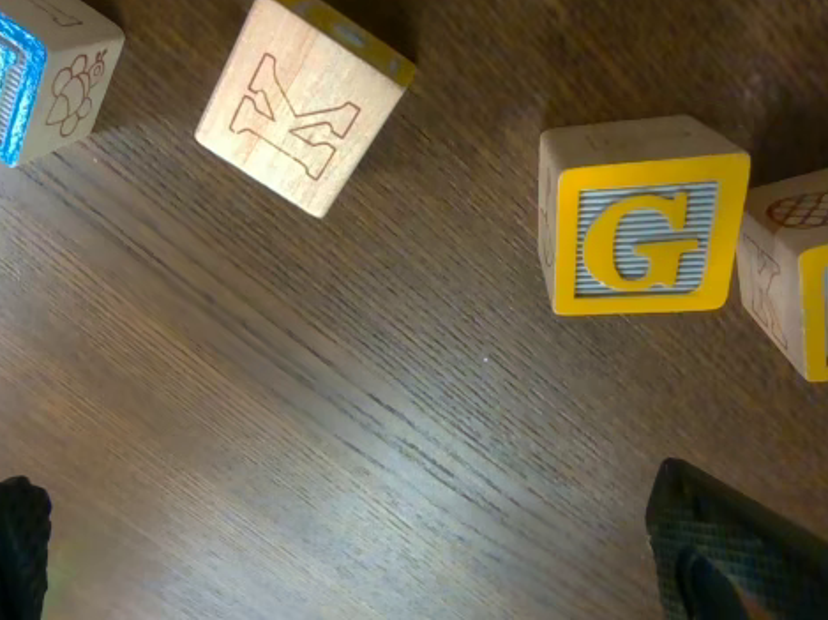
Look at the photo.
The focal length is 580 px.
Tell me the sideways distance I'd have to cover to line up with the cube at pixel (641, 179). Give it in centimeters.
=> 5.6 cm to the right to line up with the cube at pixel (641, 179).
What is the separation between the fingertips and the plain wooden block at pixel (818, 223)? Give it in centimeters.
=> Estimated at 10.3 cm.
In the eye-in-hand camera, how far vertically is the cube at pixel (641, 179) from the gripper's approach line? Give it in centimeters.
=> 4.8 cm up in the tool frame.
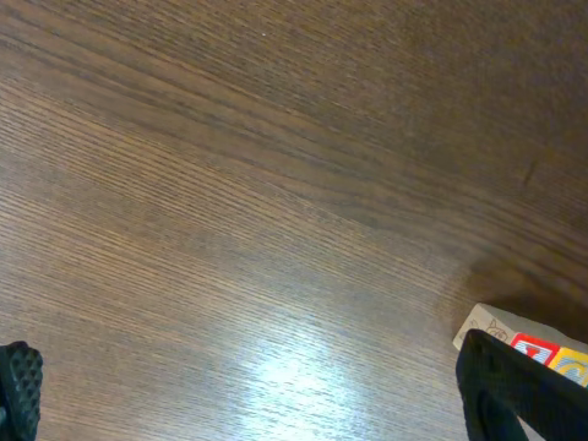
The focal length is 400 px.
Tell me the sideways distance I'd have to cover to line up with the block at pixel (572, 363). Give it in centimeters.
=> 18.0 cm to the right to line up with the block at pixel (572, 363).
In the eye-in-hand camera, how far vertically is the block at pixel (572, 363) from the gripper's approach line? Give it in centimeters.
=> 8.9 cm down in the tool frame.
